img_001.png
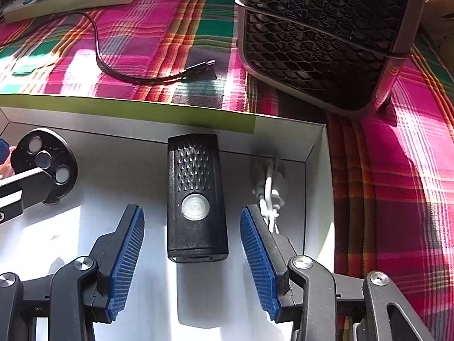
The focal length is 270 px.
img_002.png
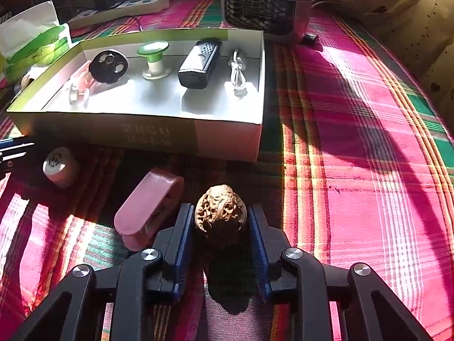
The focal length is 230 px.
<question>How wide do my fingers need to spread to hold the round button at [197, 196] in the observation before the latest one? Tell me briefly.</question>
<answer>Just about 1.3cm.</answer>
